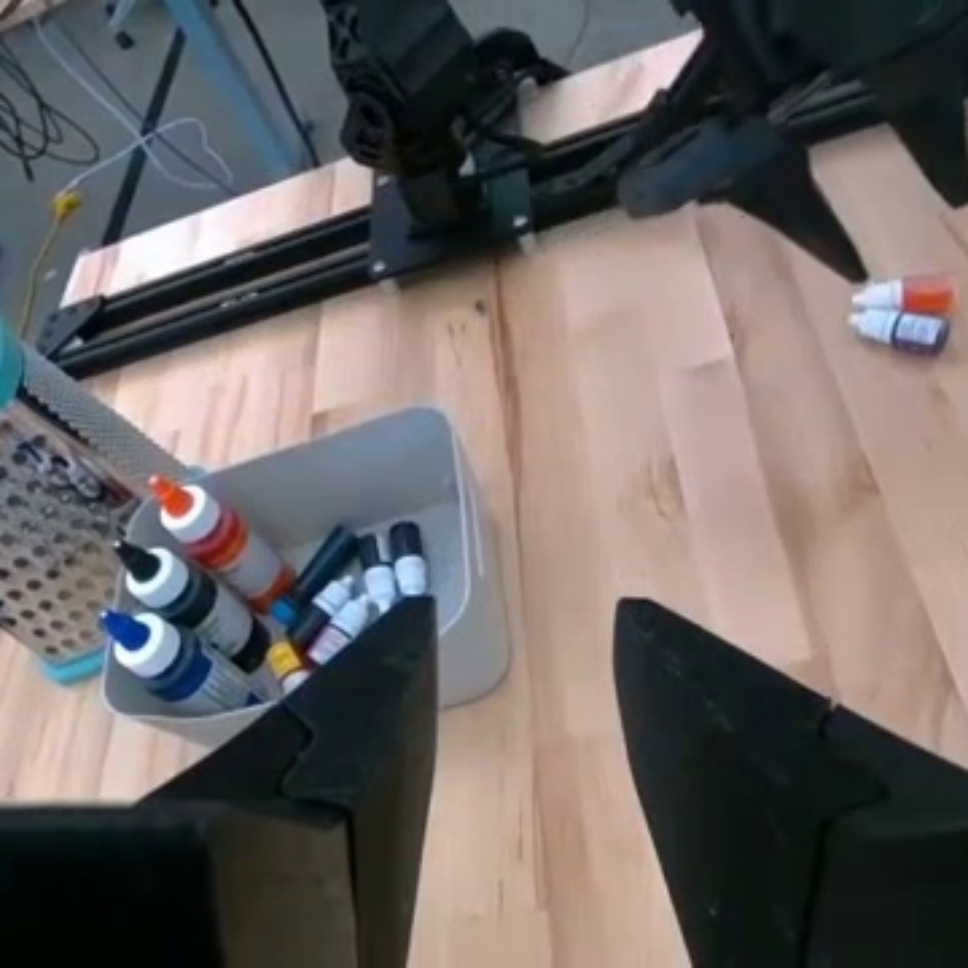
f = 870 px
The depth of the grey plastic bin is 48.7 cm.
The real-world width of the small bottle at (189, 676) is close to 3.2 cm.
